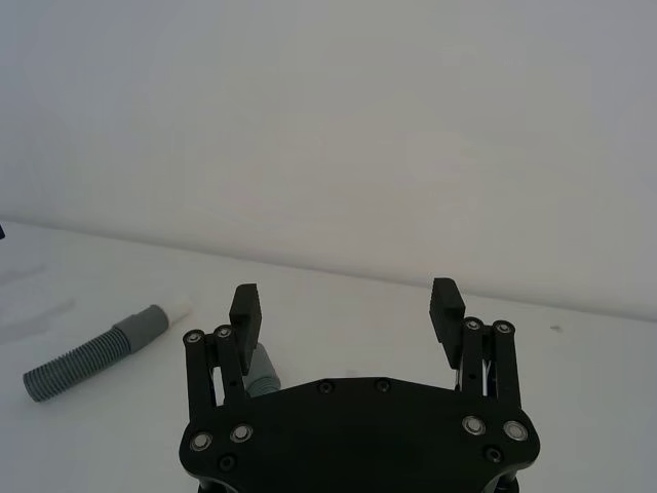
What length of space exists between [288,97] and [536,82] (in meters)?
0.219

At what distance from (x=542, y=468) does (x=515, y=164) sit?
24.4cm

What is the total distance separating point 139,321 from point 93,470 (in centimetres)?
10.9

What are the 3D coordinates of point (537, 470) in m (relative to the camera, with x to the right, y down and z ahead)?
(0.134, 0.145, 0.258)

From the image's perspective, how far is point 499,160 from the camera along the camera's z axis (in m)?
0.366

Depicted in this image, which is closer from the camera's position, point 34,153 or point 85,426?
point 85,426

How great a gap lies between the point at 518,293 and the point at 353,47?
30.0cm

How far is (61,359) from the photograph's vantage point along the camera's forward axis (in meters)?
0.283

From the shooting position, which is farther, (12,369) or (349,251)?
(349,251)

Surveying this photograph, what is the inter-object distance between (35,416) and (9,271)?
0.198 metres

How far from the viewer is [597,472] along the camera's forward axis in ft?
0.847

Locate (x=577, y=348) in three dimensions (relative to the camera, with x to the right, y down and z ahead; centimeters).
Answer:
(21.9, 9.1, 35.4)

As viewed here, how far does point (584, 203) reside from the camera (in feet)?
1.192

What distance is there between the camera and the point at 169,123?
0.430 meters

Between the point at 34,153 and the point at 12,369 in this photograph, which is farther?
the point at 34,153

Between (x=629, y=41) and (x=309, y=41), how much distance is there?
0.831 ft

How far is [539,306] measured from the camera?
16.08 inches

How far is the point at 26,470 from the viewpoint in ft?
0.793

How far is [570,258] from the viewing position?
0.397 m

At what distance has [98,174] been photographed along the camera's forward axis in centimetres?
47.5

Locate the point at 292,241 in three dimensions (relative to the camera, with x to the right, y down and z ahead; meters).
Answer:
(-0.044, -0.005, 0.461)
